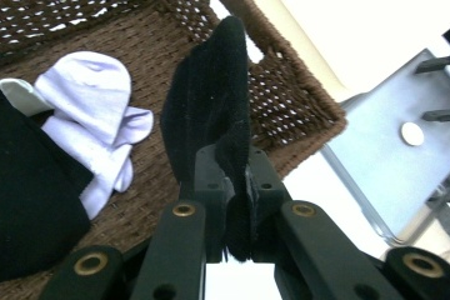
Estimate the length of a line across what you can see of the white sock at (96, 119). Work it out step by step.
Physical size: about 15.1 cm
Edge pixels: (63, 56), (129, 182)
Size in the image = sqrt((129 - 63)^2 + (182 - 56)^2) = 142 px
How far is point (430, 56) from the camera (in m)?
0.450
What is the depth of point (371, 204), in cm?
35.2
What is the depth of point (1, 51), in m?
0.280
